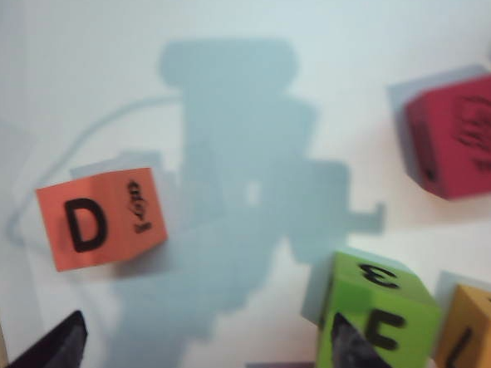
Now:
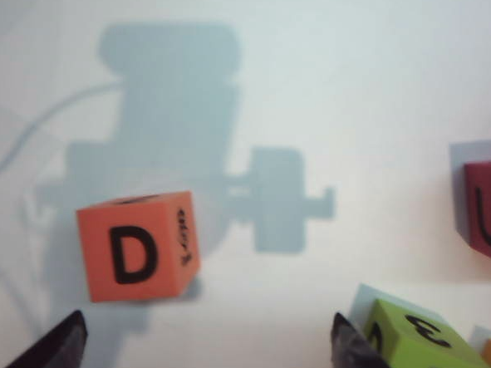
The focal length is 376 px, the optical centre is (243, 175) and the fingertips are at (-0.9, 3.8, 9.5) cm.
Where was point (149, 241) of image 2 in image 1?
[98, 212]
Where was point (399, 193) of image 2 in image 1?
[344, 142]
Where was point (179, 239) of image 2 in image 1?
[131, 209]
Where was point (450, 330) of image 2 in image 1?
[410, 276]
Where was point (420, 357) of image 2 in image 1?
[359, 298]
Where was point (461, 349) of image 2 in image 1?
[411, 290]
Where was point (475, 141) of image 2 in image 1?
[411, 80]
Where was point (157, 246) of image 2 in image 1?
[106, 215]
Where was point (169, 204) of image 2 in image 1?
[116, 177]
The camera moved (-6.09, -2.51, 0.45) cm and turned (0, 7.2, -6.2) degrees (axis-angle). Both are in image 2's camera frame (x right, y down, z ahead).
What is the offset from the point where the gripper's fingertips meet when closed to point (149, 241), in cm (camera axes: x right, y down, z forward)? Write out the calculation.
Match in image 1: (98, 212)
Lens distortion: small
With the camera's turn undone = (98, 212) rotated by (0, -7.2, 6.2) degrees = (37, 195)
Disparity in x = 37 - 149 = -112 px
Pixels from centre = 37 - 243 = -206 px
Depth = (focal length × move right - pixels from centre × move ahead) / disparity = (376 × (-6.09) - (-206) × 0.45) / (-112) = (-2289.84 - (-92.7)) / (-112) = -2197.14 / (-112) = 19.6 cm
Right of the camera = (x - centre x) × depth / focal length = (149 - 243) × 19.6 / 376 = -4.9 cm
Down from the camera = (y - centre y) × depth / focal length = (241 - 175) × 19.6 / 376 = 3.4 cm
Offset = (right, down, depth) - fingertips = (-4.9, 3.4, 19.6) - (-0.9, 3.8, 9.5) = (-4.0, -0.4, 10.1) cm
Between the fingers? no
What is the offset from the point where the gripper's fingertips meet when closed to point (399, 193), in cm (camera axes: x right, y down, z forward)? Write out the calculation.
Match in image 1: (344, 142)
Lens distortion: small
With the camera's turn undone = (344, 142) rotated by (0, -7.2, 6.2) degrees = (298, 151)
Disparity in x = 298 - 399 = -101 px
Pixels from centre = 298 - 243 = 55 px
Depth = (focal length × move right - pixels from centre × move ahead) / disparity = (376 × (-6.09) - 55 × 0.45) / (-101) = (-2289.84 - 24.75) / (-101) = -2314.59 / (-101) = 22.9 cm
Right of the camera = (x - centre x) × depth / focal length = (399 - 243) × 22.9 / 376 = 9.5 cm
Down from the camera = (y - centre y) × depth / focal length = (193 - 175) × 22.9 / 376 = 1.1 cm
Offset = (right, down, depth) - fingertips = (9.5, 1.1, 22.9) - (-0.9, 3.8, 9.5) = (10.4, -2.7, 13.4) cm
Between the fingers? no
